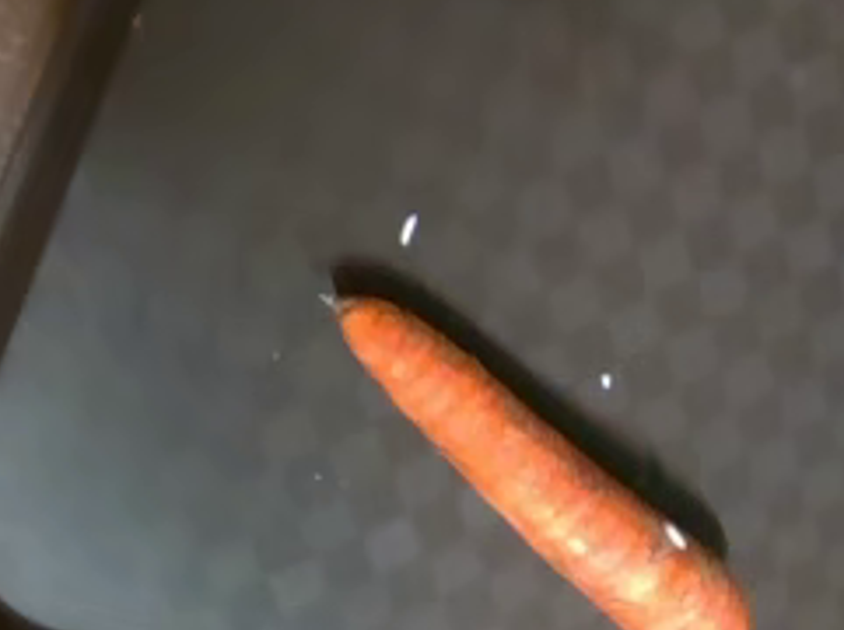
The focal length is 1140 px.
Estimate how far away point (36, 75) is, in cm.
24.0
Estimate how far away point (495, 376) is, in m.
0.271
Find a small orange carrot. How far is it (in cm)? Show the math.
Location: (621, 551)
Endpoints: (505, 519), (567, 443)
Size in pixels = √((567 − 505)² + (519 − 443)²) = 98 px
True size ≈ 2.2 cm
Distance from the camera = focal length × true size / size in pixels = 1140 × 2.2 / 98 = 25.6 cm
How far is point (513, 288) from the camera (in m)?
0.268
